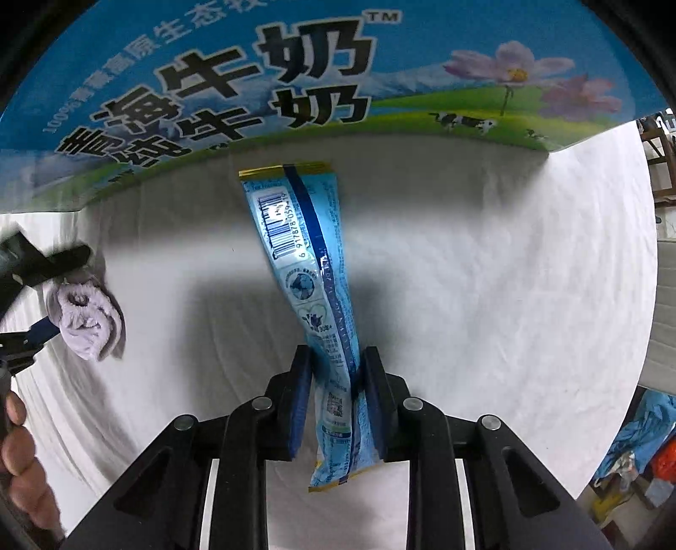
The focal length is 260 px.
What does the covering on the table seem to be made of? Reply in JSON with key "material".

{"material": "fabric"}

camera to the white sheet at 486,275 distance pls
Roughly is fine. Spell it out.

Ten centimetres.

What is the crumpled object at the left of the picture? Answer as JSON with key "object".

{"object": "light purple cloth"}

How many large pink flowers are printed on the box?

There are two large pink flowers printed on the box.

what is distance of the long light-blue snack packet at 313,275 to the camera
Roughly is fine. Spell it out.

Ten centimetres.

